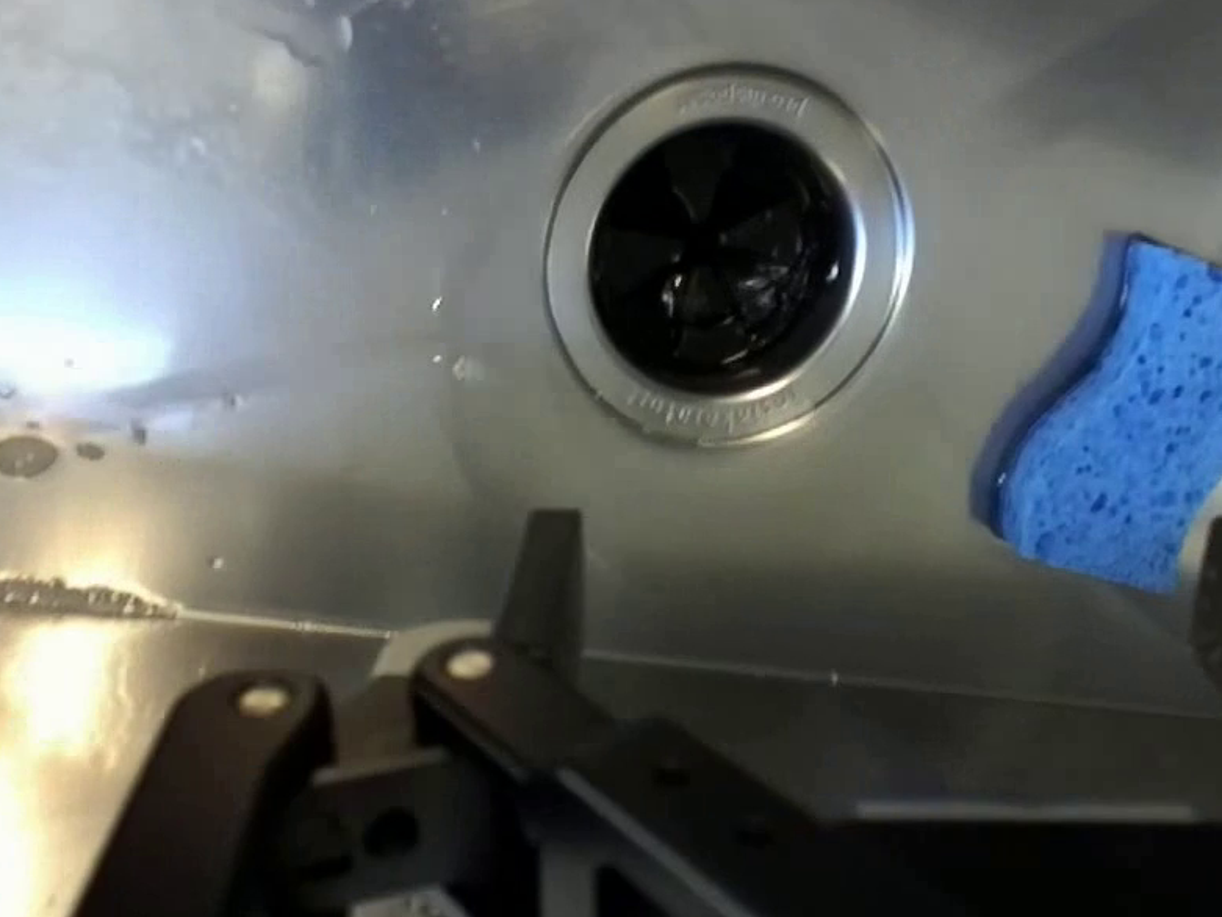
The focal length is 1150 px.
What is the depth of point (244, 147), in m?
0.31
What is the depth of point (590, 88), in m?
0.33
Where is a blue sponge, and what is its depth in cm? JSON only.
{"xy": [1157, 413], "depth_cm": 38.8}
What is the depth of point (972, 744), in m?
0.41
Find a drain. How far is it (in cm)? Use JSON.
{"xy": [725, 258], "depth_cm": 39.4}
